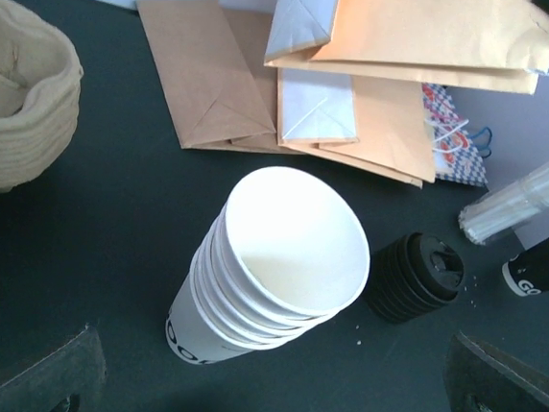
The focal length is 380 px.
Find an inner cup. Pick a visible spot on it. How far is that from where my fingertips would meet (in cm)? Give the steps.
Where the fingertips would meet: at (275, 354), depth ≈ 9.6 cm
Inner cup: at (298, 243), depth ≈ 25.7 cm
Ahead = object depth − fingertip depth = 25.7 − 9.6 = 16.1 cm
Right of the fingertips ≈ 1.6 cm
Down from the fingertips ≈ -2.0 cm
Distance = √(ahead² + right² + down²) = √(16.1² + 1.6² + (-2.0)²) = 16.3 cm
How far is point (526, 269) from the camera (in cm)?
60.1
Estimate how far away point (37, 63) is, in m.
0.28
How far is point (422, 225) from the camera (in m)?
0.59
